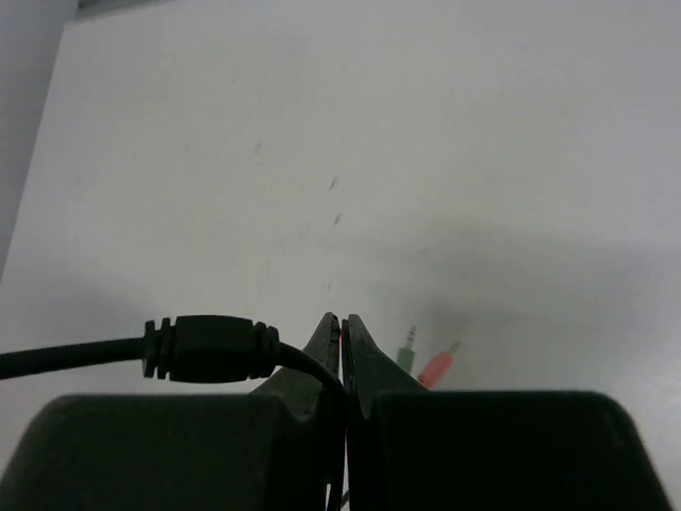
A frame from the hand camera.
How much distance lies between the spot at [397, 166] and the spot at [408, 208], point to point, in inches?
1.2 in.
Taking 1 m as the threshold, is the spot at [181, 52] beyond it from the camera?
No.
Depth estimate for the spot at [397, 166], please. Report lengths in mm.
281 mm.
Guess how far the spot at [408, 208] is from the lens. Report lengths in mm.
272 mm.
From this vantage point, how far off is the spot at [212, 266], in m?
0.365 m.
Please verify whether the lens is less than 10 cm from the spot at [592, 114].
No.
